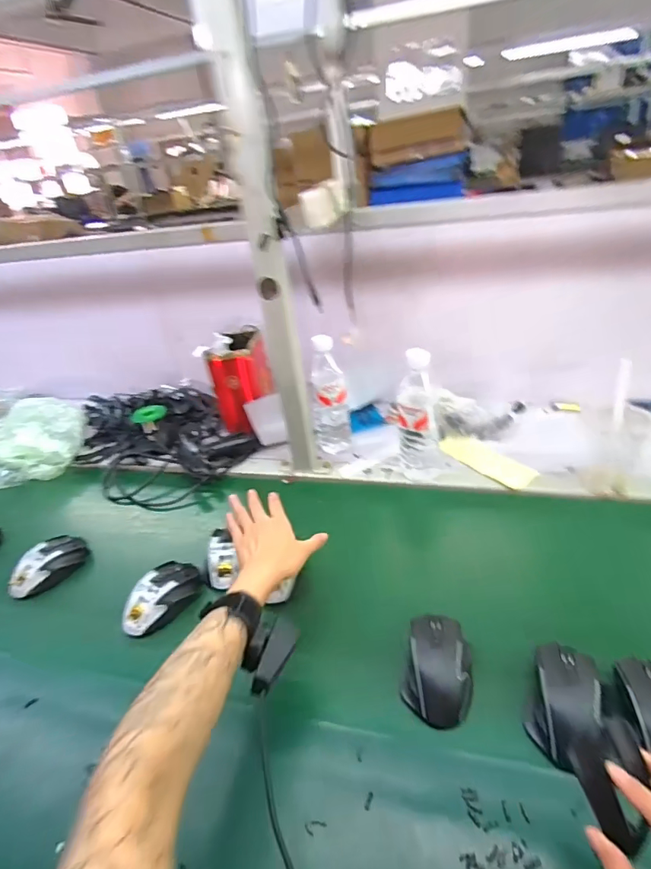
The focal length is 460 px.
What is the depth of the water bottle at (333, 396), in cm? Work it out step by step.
Edge pixels: (322, 334), (333, 458)
Actual size ~ 23.3 cm
Size in pixels = sqrt((333 - 322)**2 + (458 - 334)**2) = 124 px
Depth = focal length * actual size / size in pixels = 460 * 23.3 / 124 = 86.4 cm
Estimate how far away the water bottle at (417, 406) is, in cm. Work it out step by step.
Edge pixels: (410, 348), (422, 480)
Actual size ~ 21.8 cm
Size in pixels = sqrt((422 - 410)**2 + (480 - 348)**2) = 133 px
Depth = focal length * actual size / size in pixels = 460 * 21.8 / 133 = 75.4 cm
